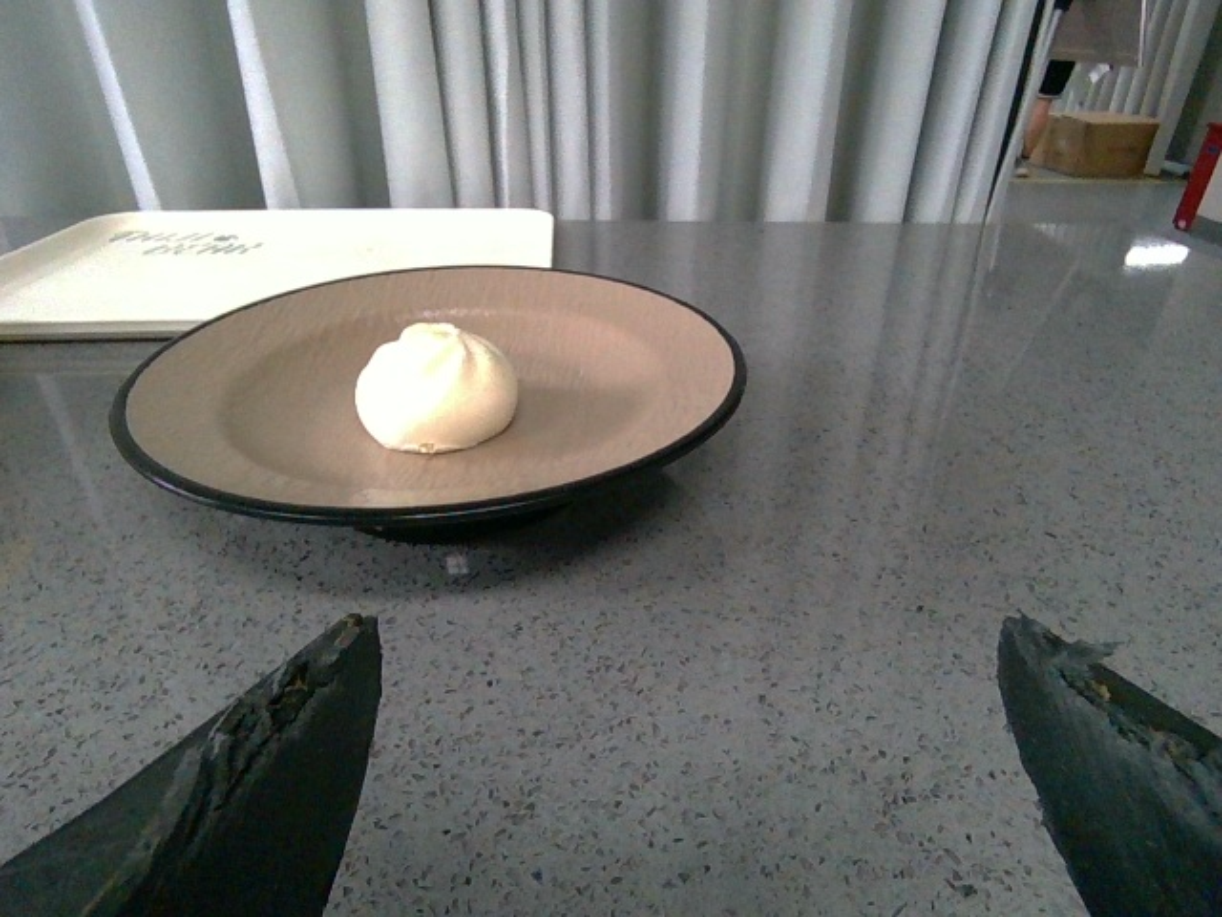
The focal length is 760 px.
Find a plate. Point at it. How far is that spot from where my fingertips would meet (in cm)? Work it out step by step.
Where the fingertips would meet: at (671, 638), depth ≈ 10.0 cm
Plate: at (235, 419), depth ≈ 27.0 cm
Ahead = object depth − fingertip depth = 27.0 − 10.0 = 17.0 cm
Right of the fingertips ≈ -14.2 cm
Down from the fingertips ≈ -4.0 cm
Straight-line distance = √(ahead² + right² + down²) = √(17.0² + (-14.2)² + (-4.0)²) = 22.5 cm
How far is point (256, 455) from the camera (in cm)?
25.4
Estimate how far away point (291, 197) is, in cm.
67.2
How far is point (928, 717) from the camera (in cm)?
20.1
